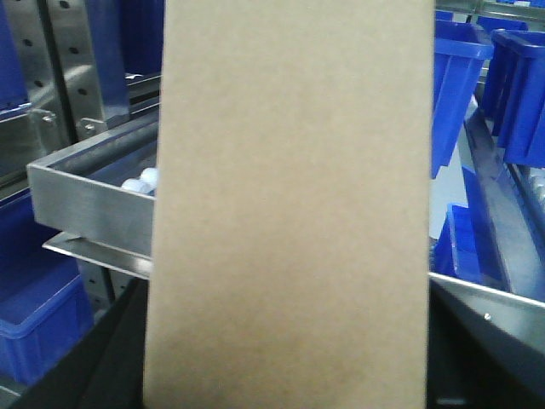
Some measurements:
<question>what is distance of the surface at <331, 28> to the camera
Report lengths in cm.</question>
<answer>8.4cm</answer>
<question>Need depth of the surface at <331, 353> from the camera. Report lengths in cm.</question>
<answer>8.3cm</answer>
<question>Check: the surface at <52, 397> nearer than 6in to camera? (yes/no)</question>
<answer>Yes</answer>
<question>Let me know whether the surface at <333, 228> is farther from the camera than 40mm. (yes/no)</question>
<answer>Yes</answer>
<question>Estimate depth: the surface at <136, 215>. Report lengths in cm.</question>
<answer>40.0cm</answer>
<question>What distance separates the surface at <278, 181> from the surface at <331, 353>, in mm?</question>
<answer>35mm</answer>
